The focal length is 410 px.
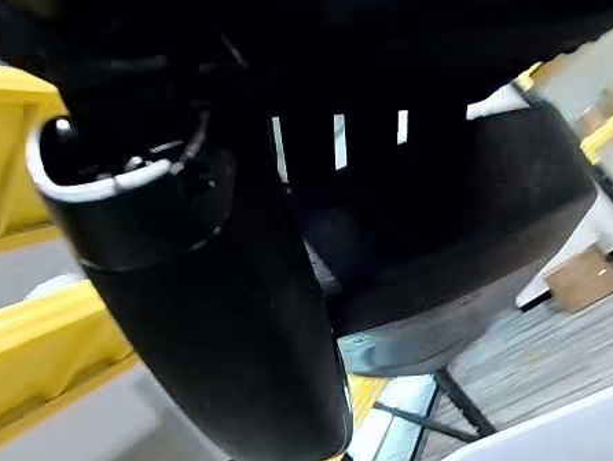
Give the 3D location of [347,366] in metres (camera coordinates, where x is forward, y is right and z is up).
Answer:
(0.089, 0.009, -0.030)

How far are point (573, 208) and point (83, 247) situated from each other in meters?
0.082

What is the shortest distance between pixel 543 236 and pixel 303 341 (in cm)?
4.9

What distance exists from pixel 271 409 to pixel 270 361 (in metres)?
0.012

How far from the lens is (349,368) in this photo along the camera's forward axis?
0.091 m

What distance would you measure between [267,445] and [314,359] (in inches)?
0.90

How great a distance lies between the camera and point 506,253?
0.242ft

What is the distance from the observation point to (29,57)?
0.053m

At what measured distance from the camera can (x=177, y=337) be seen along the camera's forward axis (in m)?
0.063

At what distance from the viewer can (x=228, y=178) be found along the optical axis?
2.18 inches

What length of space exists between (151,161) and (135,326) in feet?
0.084

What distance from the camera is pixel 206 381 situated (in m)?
0.068

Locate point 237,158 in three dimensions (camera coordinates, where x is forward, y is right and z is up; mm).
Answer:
(57, -9, 9)

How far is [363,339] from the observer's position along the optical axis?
0.079 meters

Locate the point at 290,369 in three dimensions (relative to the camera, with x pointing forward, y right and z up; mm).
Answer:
(68, -3, -23)

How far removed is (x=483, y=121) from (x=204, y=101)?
0.171 ft

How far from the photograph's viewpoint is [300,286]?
65 mm

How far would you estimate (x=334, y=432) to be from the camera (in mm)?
81

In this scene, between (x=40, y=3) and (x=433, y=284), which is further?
(x=433, y=284)

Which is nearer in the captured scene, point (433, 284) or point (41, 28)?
point (41, 28)
